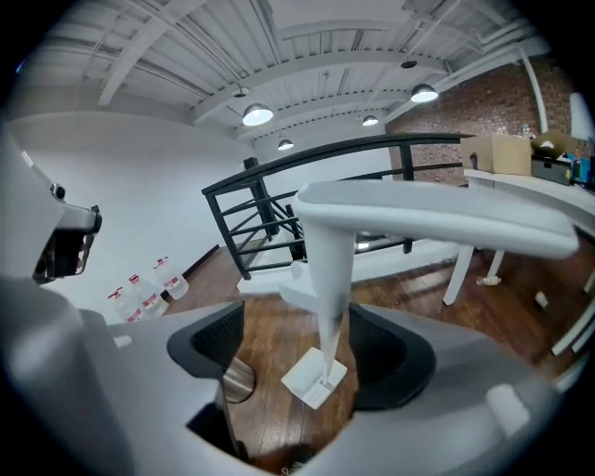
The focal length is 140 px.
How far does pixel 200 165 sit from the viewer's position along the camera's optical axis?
7.901ft

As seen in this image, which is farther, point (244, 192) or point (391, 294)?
point (244, 192)

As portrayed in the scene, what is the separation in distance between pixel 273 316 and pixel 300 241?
23.19 inches

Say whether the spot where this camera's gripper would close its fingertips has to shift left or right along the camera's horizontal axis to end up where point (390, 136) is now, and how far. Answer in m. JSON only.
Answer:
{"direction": "right", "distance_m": 0.596}

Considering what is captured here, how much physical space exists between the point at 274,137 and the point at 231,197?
359.4 cm

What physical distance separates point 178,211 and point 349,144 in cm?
248.6

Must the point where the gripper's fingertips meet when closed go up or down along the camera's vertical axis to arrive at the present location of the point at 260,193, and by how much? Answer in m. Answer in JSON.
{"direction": "up", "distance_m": 0.619}

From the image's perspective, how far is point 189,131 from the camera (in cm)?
203.6

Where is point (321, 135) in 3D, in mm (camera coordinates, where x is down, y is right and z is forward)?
(-3936, 1119, 4894)

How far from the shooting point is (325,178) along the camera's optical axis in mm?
5495

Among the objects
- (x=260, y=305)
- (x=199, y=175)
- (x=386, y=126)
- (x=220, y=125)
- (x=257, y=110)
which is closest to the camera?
(x=260, y=305)

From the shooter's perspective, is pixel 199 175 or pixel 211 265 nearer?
pixel 211 265

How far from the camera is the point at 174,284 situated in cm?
133.5

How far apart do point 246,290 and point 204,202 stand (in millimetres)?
2160

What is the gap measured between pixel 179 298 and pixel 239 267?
3.376ft

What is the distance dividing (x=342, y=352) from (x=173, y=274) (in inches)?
74.24

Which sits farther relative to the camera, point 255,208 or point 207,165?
point 255,208

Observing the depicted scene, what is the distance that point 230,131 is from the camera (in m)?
3.506

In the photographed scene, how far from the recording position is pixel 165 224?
1.628 m

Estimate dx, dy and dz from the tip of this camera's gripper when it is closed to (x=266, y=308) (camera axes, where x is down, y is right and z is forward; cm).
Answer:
(53.2, -20.4, 90.6)

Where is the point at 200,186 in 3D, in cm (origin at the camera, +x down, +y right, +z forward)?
(-92.9, -183.0, 239.8)

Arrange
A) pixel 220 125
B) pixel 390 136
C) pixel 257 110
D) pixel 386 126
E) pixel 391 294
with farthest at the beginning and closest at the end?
pixel 386 126, pixel 220 125, pixel 257 110, pixel 391 294, pixel 390 136

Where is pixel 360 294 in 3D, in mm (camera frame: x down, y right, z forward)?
(429, 473, 890)

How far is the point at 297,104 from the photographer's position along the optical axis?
3.211 metres

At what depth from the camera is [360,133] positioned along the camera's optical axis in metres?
4.695

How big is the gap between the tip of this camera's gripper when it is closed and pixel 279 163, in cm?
87.4

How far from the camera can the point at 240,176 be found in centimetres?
87.8
